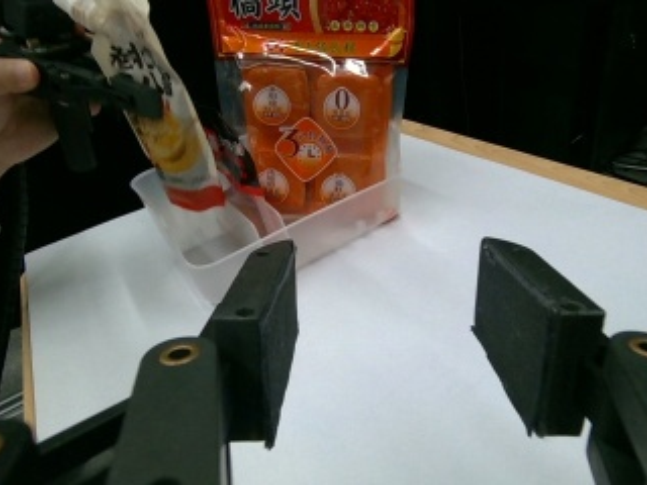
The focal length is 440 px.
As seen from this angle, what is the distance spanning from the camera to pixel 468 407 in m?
0.260

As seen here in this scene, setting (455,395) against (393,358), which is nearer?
(455,395)

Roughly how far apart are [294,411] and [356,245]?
0.183 metres

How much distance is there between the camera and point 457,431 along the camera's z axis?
9.80 inches

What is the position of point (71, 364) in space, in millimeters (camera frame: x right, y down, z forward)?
(-200, 98, 362)

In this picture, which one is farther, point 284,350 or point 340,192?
point 340,192

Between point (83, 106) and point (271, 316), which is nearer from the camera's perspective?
point (271, 316)

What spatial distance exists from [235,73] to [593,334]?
415mm

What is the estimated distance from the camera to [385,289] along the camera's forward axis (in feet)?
1.195

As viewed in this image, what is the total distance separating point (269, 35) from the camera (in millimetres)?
408

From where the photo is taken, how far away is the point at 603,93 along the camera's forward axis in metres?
1.387

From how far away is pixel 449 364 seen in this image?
289 mm

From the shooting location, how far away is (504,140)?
1.634m

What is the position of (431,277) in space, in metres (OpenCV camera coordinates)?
(0.091, 0.030, 0.365)

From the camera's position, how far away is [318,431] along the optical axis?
268mm

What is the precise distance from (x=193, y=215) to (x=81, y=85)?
166 millimetres

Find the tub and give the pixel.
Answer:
(229,251)

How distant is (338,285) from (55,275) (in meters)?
0.315
